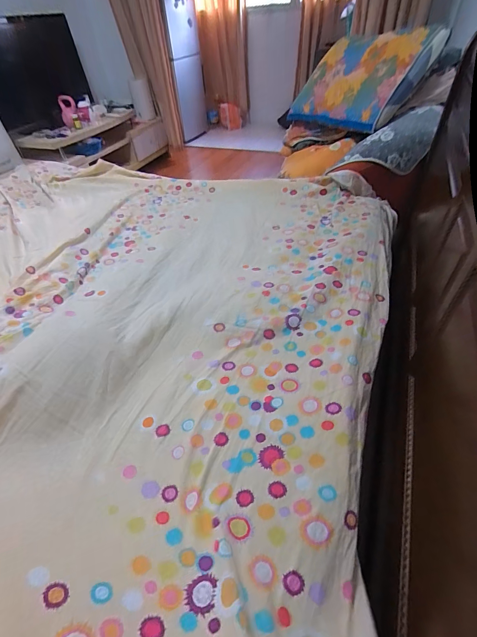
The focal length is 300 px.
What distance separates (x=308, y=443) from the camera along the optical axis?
1.881 ft

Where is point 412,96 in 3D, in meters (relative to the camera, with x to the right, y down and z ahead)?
(0.698, -0.890, 1.218)

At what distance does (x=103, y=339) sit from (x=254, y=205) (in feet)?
2.984

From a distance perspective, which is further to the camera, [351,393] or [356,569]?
[351,393]

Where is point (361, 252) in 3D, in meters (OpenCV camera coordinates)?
(0.397, -0.213, 0.977)

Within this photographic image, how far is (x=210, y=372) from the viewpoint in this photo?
28.42 inches

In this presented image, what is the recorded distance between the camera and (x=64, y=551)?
1.438 feet

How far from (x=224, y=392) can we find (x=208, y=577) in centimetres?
32.3

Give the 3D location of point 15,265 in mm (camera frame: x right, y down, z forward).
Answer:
(-785, -186, 1069)

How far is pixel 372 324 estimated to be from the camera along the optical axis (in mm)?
769

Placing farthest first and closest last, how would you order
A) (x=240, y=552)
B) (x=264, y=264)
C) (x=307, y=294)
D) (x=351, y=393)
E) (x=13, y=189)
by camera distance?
1. (x=13, y=189)
2. (x=264, y=264)
3. (x=307, y=294)
4. (x=351, y=393)
5. (x=240, y=552)

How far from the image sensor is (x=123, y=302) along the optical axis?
0.813 m

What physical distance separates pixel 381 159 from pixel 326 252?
542mm

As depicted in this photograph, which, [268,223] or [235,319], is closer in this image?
[235,319]

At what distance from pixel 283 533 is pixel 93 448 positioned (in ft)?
1.257

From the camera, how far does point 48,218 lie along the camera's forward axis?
1367mm

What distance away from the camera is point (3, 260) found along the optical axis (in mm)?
1114

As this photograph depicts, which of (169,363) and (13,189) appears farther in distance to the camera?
(13,189)

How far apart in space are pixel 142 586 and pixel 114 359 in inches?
16.89

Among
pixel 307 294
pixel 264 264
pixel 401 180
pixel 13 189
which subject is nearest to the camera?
pixel 307 294

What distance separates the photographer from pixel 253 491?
52.9 centimetres

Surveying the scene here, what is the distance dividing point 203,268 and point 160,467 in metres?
0.623

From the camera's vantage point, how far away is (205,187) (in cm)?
149.4
